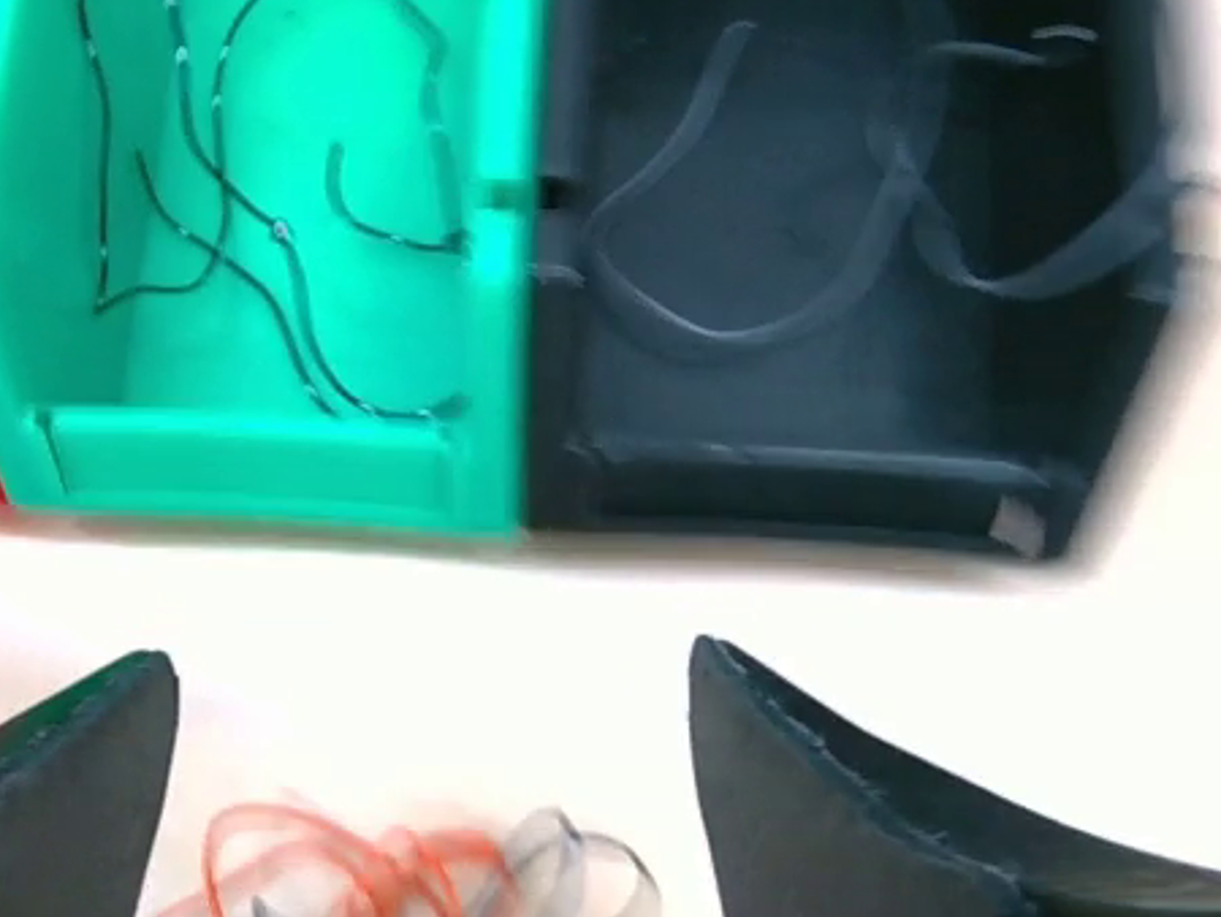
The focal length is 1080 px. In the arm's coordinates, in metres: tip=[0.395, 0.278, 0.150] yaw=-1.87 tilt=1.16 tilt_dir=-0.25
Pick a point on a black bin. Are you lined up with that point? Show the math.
Black bin: pixel (815, 486)
Going straight down, the gripper lands at: (501, 744)
Gap right in the image ≈ 0.071 m
Gap up in the image ≈ 0.049 m
Image right, in the arm's axes = (cos(yaw), sin(yaw)) = (cos(-1.87), sin(-1.87)) = (-0.295, -0.956)
Image up, in the arm's axes = (-sin(yaw), cos(yaw)) = (0.956, -0.295)
Move = gap right × image right + gap up × image up = 0.071 × (-0.295, -0.956) + 0.049 × (0.956, -0.295) = (0.026, -0.082) m
New position = tip + move = (0.395, 0.278) + (0.026, -0.082) = (0.421, 0.196) m
Length of the move = √(0.026² + (-0.082)²) = 0.086 m
Lined up (within 0.02 m)? 0.086 ≥ 0.02, so no
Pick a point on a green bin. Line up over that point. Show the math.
Green bin: pixel (245, 459)
Going straight down, the gripper lands at: (501, 744)
Gap right in the image ≈ -0.052 m
Gap up in the image ≈ 0.059 m
Image right, in the arm's axes = (cos(yaw), sin(yaw)) = (cos(-1.87), sin(-1.87)) = (-0.295, -0.956)
Image up, in the arm's axes = (-sin(yaw), cos(yaw)) = (0.956, -0.295)
Move = gap right × image right + gap up × image up = -0.052 × (-0.295, -0.956) + 0.059 × (0.956, -0.295) = (0.072, 0.032) m
New position = tip + move = (0.395, 0.278) + (0.072, 0.032) = (0.467, 0.310) m
Length of the move = √(0.072² + 0.032²) = 0.079 m
Lined up to begin with (within 0.02 m)? 0.079 ≥ 0.02, so no
